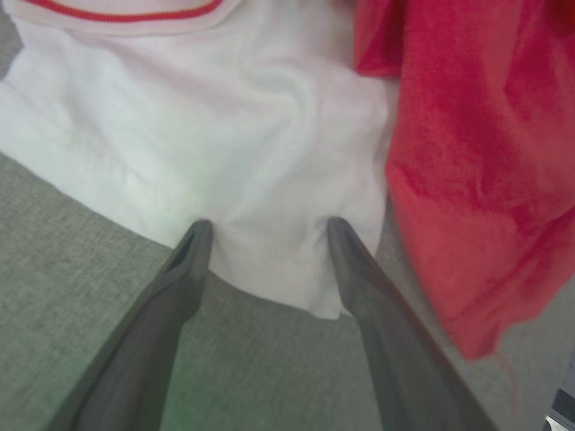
Prompt: Please report the distance between the lens and the spot at pixel (345, 152).
Response: 3.8 in

Prompt: Please report the distance between the lens and the spot at pixel (199, 290).
Response: 3.3 in

Prompt: Please report the distance between the lens and the spot at pixel (499, 216).
Response: 4.1 in

Prompt: Please report the distance between the lens and the spot at pixel (206, 95).
Response: 3.5 in

Prompt: Please report the distance between the lens and the spot at pixel (390, 354).
Response: 2.4 in

